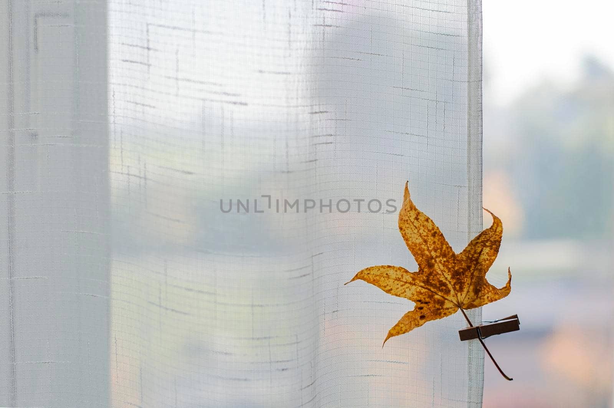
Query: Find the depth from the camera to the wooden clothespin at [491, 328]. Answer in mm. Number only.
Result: 353
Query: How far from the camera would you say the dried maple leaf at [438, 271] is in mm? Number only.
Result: 347
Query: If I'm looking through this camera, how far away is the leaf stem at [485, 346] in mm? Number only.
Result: 354
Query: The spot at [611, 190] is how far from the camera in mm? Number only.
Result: 372
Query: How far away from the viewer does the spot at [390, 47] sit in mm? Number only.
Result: 346
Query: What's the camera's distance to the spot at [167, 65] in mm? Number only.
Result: 333
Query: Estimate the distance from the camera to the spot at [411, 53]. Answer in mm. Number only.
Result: 347
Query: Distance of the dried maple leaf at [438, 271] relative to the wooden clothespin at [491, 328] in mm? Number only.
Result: 47
